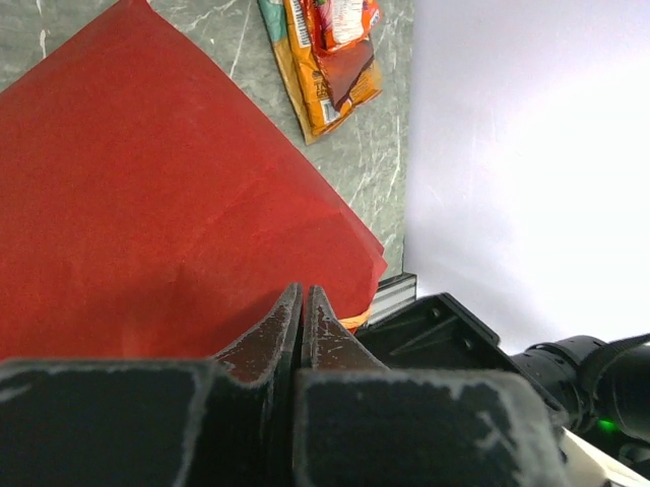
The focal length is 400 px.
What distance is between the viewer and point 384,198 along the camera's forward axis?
73.5 cm

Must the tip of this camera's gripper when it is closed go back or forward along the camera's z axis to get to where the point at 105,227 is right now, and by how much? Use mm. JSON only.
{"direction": "forward", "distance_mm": 24}

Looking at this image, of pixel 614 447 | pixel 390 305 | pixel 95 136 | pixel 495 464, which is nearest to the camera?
pixel 495 464

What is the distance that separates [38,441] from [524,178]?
769mm

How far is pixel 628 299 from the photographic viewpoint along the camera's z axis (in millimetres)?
623

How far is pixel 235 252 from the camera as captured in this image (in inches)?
6.63

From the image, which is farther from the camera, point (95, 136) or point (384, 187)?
point (384, 187)

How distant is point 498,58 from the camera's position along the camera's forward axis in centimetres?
68.8

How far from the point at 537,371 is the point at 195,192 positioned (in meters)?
0.232

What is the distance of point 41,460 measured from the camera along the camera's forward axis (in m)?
0.029

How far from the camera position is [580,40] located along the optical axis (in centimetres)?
60.9

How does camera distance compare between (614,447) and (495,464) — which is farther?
(614,447)

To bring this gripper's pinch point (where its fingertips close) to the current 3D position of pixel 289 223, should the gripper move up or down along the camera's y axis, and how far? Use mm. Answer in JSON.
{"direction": "up", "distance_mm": 29}

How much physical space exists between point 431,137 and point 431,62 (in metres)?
0.143

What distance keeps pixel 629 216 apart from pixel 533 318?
229mm

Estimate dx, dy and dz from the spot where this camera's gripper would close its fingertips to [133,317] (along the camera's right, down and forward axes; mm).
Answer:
(-78, 10, 10)

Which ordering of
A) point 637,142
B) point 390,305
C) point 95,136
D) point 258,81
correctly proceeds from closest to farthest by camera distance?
point 95,136 → point 258,81 → point 637,142 → point 390,305

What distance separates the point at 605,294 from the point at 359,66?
0.535 m

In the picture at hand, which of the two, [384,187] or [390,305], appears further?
[390,305]

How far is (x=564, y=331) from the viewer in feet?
2.263

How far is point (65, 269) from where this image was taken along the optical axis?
0.166 m

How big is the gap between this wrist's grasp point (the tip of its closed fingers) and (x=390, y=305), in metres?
0.671

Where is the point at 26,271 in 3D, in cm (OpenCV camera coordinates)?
(-12.5, 1.1, 16.6)

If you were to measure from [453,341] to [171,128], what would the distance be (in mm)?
200

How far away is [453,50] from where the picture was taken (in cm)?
73.7

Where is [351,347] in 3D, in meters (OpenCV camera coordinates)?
(0.006, 0.022, 0.087)

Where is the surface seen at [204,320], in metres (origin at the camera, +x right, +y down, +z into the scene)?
(-0.047, 0.029, 0.157)
